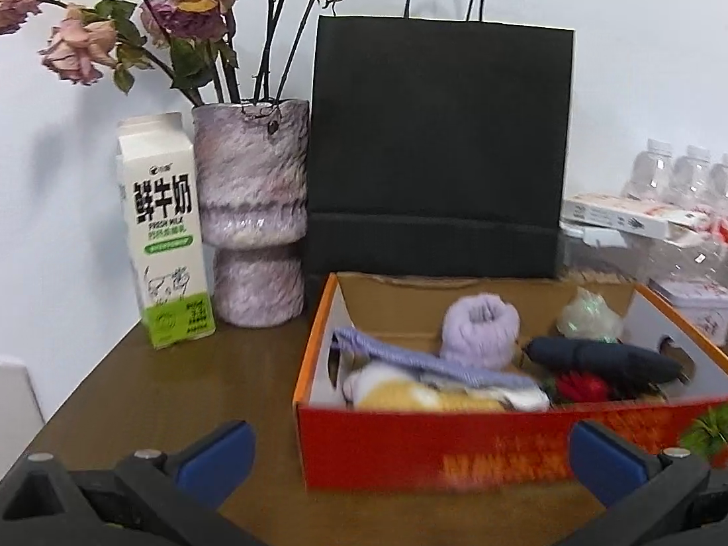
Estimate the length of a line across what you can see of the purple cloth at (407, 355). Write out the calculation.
Real span ≈ 15.5 cm
Edges: (334, 335), (521, 388)
Span in the image = √((521 − 334)² + (388 − 335)²) = 194 px
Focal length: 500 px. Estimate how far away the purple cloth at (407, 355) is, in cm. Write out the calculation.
Distance = focal length × real span ÷ span in the image = 500 × 15.5 ÷ 194 = 39.9 cm
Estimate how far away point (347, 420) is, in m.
0.278
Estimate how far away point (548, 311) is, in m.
0.508
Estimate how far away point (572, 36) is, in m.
0.405
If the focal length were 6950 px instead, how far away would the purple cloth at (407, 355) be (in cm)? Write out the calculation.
Distance = focal length × real span ÷ span in the image = 6950 × 15.5 ÷ 194 = 555.3 cm
